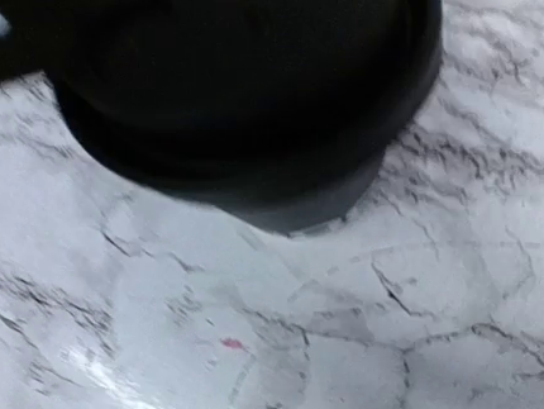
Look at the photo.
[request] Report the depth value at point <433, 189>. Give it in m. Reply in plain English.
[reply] The distance from the camera to point <433, 189> is 0.178m.
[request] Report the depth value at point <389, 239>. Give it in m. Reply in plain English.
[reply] The distance from the camera to point <389, 239> is 0.174m.
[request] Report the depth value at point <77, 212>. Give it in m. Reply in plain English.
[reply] The distance from the camera to point <77, 212> is 0.206m.
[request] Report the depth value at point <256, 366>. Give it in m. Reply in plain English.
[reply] The distance from the camera to point <256, 366> is 0.168m.
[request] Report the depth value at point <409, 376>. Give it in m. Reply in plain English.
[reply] The distance from the camera to point <409, 376> is 0.156m.
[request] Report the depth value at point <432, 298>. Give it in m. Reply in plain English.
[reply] The distance from the camera to point <432, 298> is 0.164m.
